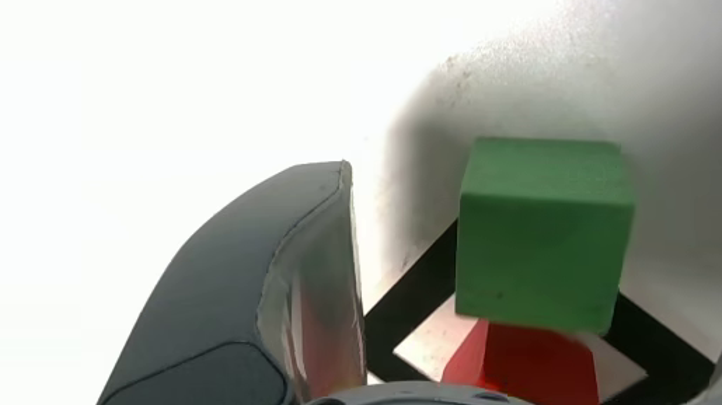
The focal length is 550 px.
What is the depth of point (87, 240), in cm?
24.5
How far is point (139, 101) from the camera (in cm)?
20.0
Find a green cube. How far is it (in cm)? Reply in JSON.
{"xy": [544, 203], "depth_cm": 13.1}
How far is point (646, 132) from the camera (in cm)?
15.3
